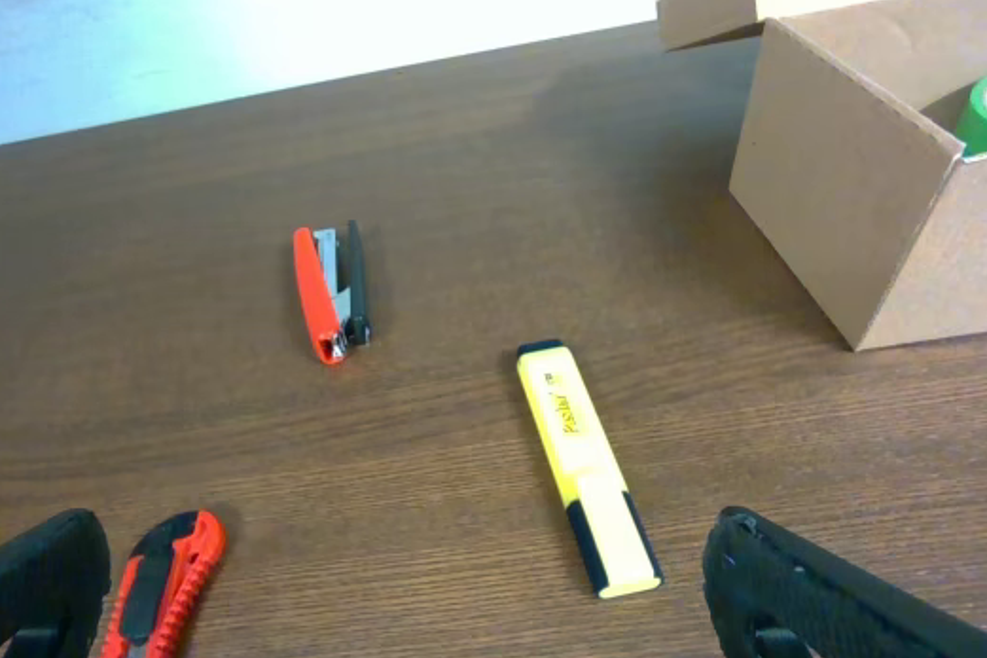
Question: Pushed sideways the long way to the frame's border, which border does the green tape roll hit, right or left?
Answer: left

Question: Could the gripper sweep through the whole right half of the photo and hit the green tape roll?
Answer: yes

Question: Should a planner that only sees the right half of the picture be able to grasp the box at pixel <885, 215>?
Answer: yes

